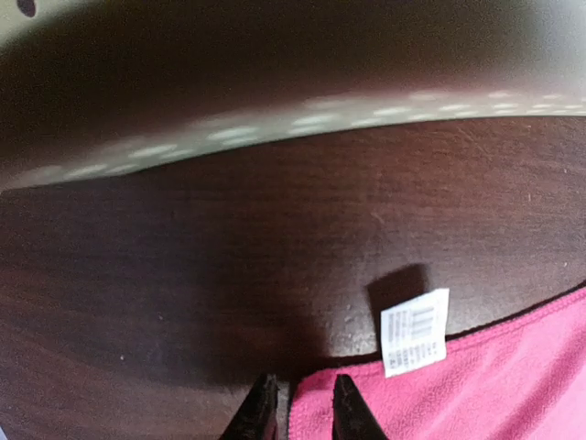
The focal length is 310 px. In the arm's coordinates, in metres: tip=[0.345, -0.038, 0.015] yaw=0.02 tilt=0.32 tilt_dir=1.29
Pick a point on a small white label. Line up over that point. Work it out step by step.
Small white label: at (412, 325)
Going straight down, the gripper lands at: (301, 375)
Error right in the picture ~ 0.039 m
Error up in the picture ~ 0.017 m
Picture right, in the arm's axes = (cos(yaw), sin(yaw)) = (cos(0.02), sin(0.02)) = (1.000, 0.020)
Picture up, in the arm's axes = (-sin(yaw), cos(yaw)) = (-0.020, 1.000)
Move = error right * picture right + error up * picture up = 0.039 * (1.000, 0.020) + 0.017 * (-0.020, 1.000) = (0.039, 0.018) m
Target = tip + move = (0.345, -0.038) + (0.039, 0.018) = (0.384, -0.020) m
Length of the move = sqrt(0.039**2 + 0.018**2) = 0.043 m
Lined up already (within 0.02 m)? 0.043 >= 0.02, so no
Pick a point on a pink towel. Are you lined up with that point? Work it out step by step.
Pink towel: at (509, 380)
Going straight down, the gripper lands at: (301, 375)
Error right in the picture ~ 0.101 m
Error up in the picture ~ -0.023 m
Picture right, in the arm's axes = (cos(yaw), sin(yaw)) = (cos(0.02), sin(0.02)) = (1.000, 0.020)
Picture up, in the arm's axes = (-sin(yaw), cos(yaw)) = (-0.020, 1.000)
Move = error right * picture right + error up * picture up = 0.101 * (1.000, 0.020) + (-0.023) * (-0.020, 1.000) = (0.101, -0.021) m
Target = tip + move = (0.345, -0.038) + (0.101, -0.021) = (0.446, -0.059) m
Length of the move = sqrt(0.101**2 + (-0.021)**2) = 0.103 m
Lined up (within 0.02 m)? 0.103 >= 0.02, so no
